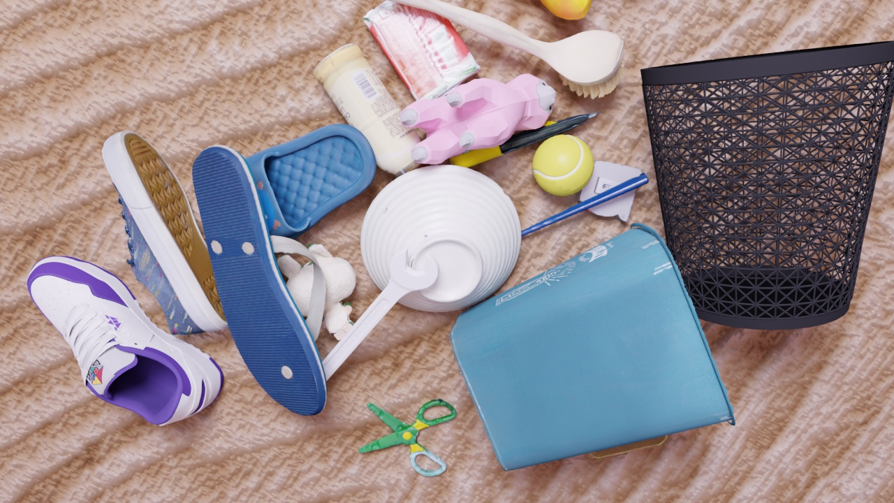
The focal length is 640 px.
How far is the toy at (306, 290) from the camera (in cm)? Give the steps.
Edges: (295, 240), (336, 339)
Physical size across the line of sight ≈ 11.9 cm
Size in pixels = √((336 - 295)² + (339 - 240)²) = 107 px
Distance from the camera = focal length · physical size / size in pixels = 640 · 11.9 / 107 = 71.2 cm
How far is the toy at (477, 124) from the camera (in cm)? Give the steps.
Edges: (413, 147), (554, 101)
Physical size across the line of sight ≈ 15.3 cm
Size in pixels = √((554 - 413)² + (147 - 101)²) = 148 px
Distance from the camera = focal length · physical size / size in pixels = 640 · 15.3 / 148 = 66.2 cm
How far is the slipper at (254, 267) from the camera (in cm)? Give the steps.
Edges: (201, 152), (302, 415)
Physical size across the line of sight ≈ 29.3 cm
Size in pixels = √((302 - 201)² + (415 - 152)²) = 282 px
Distance from the camera = focal length · physical size / size in pixels = 640 · 29.3 / 282 = 66.5 cm
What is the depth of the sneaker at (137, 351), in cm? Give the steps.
Edges: (30, 271), (196, 413)
Physical size across the line of sight ≈ 23.5 cm
Size in pixels = √((196 - 30)² + (413 - 271)²) = 218 px
Distance from the camera = focal length · physical size / size in pixels = 640 · 23.5 / 218 = 69.0 cm
